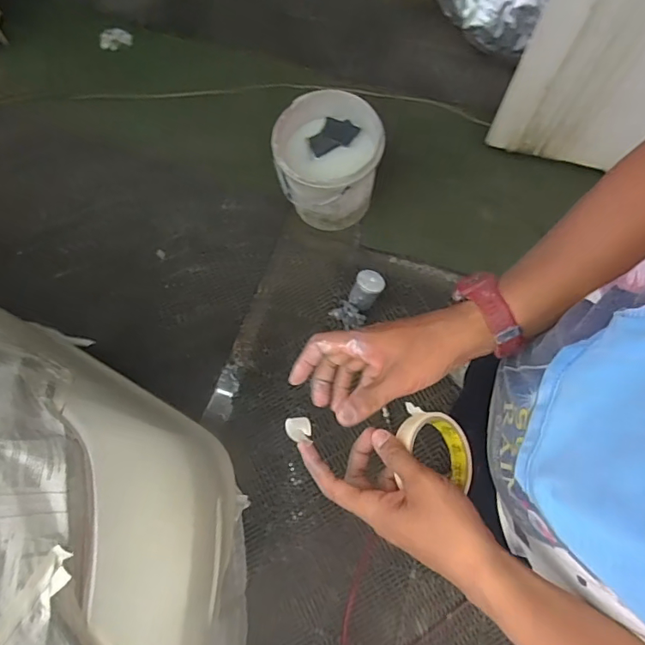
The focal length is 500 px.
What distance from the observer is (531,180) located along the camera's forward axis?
1.541m

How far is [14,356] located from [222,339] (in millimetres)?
826

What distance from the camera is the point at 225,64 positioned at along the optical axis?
1.740 meters

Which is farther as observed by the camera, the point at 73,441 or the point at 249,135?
the point at 249,135

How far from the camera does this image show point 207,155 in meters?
1.809

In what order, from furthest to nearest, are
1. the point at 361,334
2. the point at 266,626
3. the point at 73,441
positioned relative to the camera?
1. the point at 266,626
2. the point at 73,441
3. the point at 361,334

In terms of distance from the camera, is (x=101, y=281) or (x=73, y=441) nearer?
(x=73, y=441)

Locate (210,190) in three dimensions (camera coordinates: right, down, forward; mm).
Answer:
(-355, -418, 1581)

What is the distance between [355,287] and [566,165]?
757 mm

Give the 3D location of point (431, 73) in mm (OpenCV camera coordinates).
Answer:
(372, -848, 1694)

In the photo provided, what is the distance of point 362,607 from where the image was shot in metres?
1.328

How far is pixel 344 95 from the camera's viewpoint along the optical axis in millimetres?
1349

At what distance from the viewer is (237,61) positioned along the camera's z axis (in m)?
1.732

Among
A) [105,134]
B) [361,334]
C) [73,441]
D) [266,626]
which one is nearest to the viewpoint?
[361,334]

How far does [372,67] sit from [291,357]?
112.2cm

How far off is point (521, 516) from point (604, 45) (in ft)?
3.750

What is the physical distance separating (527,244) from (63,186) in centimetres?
150.5

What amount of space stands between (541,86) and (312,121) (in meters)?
0.609

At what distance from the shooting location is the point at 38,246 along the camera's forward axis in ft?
5.152

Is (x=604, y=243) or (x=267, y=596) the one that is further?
(x=267, y=596)

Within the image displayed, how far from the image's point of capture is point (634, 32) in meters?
1.070

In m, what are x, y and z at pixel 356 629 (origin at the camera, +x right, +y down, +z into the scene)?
(0.089, 0.805, 1.304)

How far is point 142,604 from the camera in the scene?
687mm
